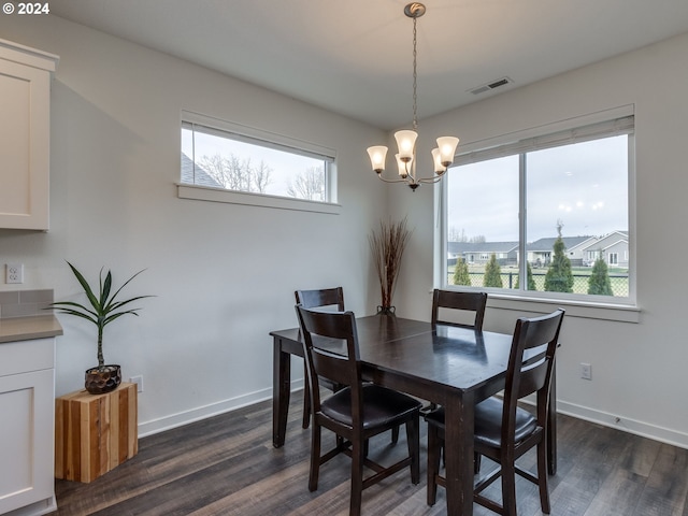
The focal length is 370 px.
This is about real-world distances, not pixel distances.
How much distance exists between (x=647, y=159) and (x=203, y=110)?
3236 millimetres

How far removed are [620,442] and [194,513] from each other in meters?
2.65

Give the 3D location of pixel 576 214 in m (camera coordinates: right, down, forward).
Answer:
(1.88, -0.35, 2.97)

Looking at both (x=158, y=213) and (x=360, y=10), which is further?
(x=158, y=213)

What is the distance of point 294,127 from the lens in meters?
3.41

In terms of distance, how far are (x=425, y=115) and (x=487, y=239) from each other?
1423 mm

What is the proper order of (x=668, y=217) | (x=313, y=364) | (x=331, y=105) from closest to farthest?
(x=313, y=364) → (x=668, y=217) → (x=331, y=105)

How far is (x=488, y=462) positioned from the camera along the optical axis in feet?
7.38

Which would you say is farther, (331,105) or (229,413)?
(331,105)

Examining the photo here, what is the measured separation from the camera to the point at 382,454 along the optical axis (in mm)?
2279

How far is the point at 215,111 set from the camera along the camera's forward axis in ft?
9.54

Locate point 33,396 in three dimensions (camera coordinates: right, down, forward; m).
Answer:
(-1.42, 0.63, 1.68)

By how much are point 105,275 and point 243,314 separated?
3.40 feet

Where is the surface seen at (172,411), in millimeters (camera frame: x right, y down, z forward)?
(-1244, 1112, 2668)

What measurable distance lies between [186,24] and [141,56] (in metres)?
0.48

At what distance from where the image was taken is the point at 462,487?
1.40 meters

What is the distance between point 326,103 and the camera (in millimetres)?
3510

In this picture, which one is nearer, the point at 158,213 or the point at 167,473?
the point at 167,473

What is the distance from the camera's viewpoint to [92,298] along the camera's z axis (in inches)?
86.5

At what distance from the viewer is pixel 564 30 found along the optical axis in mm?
2369

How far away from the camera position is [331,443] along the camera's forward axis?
8.02 ft

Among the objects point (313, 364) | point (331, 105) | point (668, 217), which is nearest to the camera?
point (313, 364)

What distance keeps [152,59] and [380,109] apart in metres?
2.01
